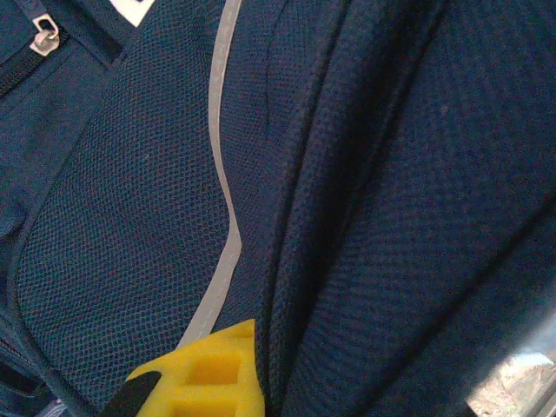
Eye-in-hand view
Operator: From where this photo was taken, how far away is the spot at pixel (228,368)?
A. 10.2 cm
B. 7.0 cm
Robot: B
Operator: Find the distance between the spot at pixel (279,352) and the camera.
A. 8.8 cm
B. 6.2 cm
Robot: B
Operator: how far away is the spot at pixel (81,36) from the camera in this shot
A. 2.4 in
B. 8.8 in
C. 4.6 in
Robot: B
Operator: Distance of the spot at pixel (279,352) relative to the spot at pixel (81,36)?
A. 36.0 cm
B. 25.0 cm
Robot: B
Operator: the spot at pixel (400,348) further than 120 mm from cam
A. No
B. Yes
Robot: A
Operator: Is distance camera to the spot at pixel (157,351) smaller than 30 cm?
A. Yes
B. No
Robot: A
